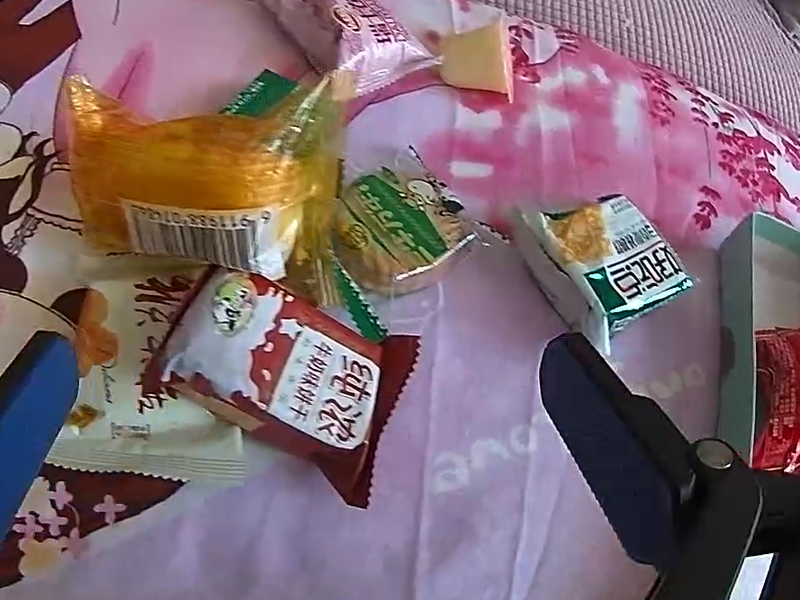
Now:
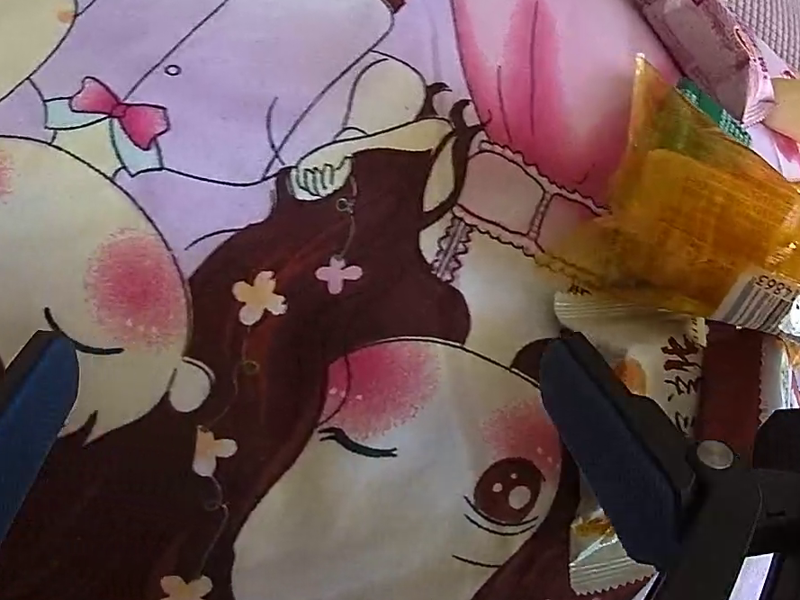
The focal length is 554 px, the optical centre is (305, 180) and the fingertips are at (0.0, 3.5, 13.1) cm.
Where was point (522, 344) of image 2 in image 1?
[61, 293]
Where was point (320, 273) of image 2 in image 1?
out of view
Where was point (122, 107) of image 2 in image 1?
out of view
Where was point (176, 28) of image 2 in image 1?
out of view
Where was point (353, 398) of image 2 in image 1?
out of view
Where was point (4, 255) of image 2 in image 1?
out of view
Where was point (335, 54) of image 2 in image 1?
out of view
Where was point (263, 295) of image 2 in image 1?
out of view
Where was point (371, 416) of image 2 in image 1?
out of view
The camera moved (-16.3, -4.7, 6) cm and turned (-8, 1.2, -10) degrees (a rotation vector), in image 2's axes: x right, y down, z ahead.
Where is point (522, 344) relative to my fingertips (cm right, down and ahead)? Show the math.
Same point in image 1: (61, 293)
Lens distortion: too large to triangulate
Depth: about 13.8 cm
Right of the camera: about 5.9 cm
Down from the camera: about 4.5 cm
Offset = (right, down, depth) - fingertips = (5.9, 4.5, 13.8) - (0.0, 3.5, 13.1) = (5.9, 1.0, 0.7) cm
Would closing now pinch that exact spot? no
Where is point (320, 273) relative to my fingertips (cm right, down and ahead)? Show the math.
Same point in image 1: out of view, so can't triangulate
Depth: about 13.8 cm
Right of the camera = (x - centre x) * depth / focal length = (320 - 305) * 13.8 / 554 = 0.4 cm
Down from the camera = (y - centre y) * depth / focal length = (273 - 180) * 13.8 / 554 = 2.3 cm
Offset = (right, down, depth) - fingertips = (0.4, 2.3, 13.8) - (0.0, 3.5, 13.1) = (0.4, -1.2, 0.7) cm
Would closing now pinch that exact spot? maybe
